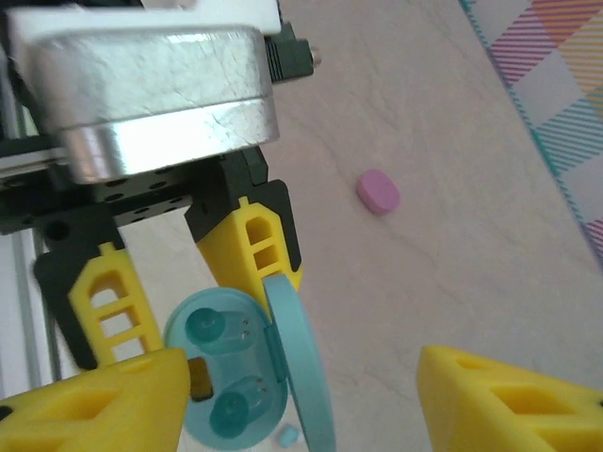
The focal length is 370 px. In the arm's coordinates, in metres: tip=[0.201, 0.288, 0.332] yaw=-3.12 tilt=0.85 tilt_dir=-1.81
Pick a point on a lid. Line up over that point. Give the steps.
Lid: pixel (294, 331)
Where the gripper would land: (291, 366)
Error right in the picture: about 0.000 m
Error up in the picture: about 0.010 m
Picture right, in the arm's axes = (cos(yaw), sin(yaw)) = (cos(-3.12), sin(-3.12)) = (-1.000, -0.022)
Picture up, in the arm's axes = (-sin(yaw), cos(yaw)) = (0.022, -1.000)
Move = error right * picture right + error up * picture up = 0.000 * (-1.000, -0.022) + 0.010 * (0.022, -1.000) = (0.000, -0.010) m
Goal = tip + move = (0.201, 0.288) + (0.000, -0.010) = (0.201, 0.278) m
Distance to move = sqrt(0.000^2 + (-0.010)^2) = 0.010 m
Lined up to begin with (within 0.02 m)? 0.010 < 0.02, so yes
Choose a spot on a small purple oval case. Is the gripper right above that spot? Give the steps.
Small purple oval case: pixel (378, 192)
Where the gripper would land: (291, 366)
Error right in the picture: about 0.185 m
Error up in the picture: about 0.205 m
Picture right, in the arm's axes = (cos(yaw), sin(yaw)) = (cos(-3.12), sin(-3.12)) = (-1.000, -0.022)
Picture up, in the arm's axes = (-sin(yaw), cos(yaw)) = (0.022, -1.000)
Move = error right * picture right + error up * picture up = 0.185 * (-1.000, -0.022) + 0.205 * (0.022, -1.000) = (-0.180, -0.209) m
Goal = tip + move = (0.201, 0.288) + (-0.180, -0.209) = (0.021, 0.079) m
Distance to move = sqrt((-0.180)^2 + (-0.209)^2) = 0.276 m
Lined up (within 0.02 m)? 0.276 >= 0.02, so no
